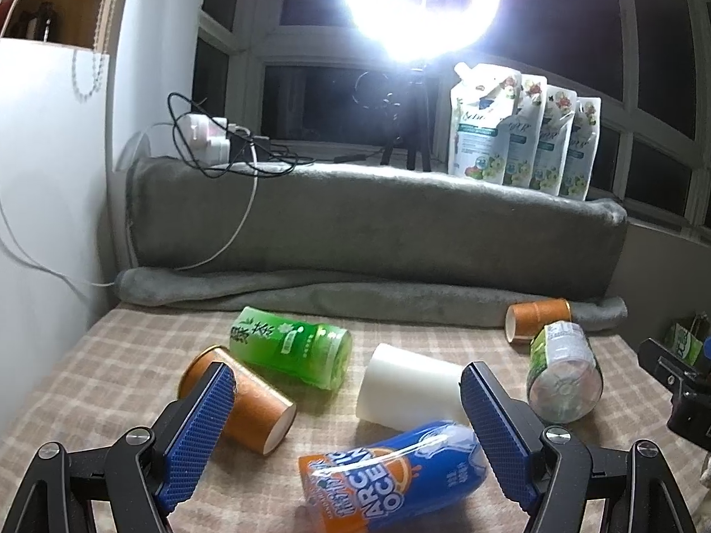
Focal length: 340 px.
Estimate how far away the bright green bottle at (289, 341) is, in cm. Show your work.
Physical size ≈ 5.2 cm
Endpoints: (282, 372), (295, 321)
Size in pixels = √((295 - 282)² + (372 - 321)²) = 53 px
Distance = focal length · physical size / size in pixels = 340 · 5.2 / 53 = 33.4 cm
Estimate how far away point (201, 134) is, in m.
0.424
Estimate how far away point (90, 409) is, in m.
0.247
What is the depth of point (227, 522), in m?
0.184
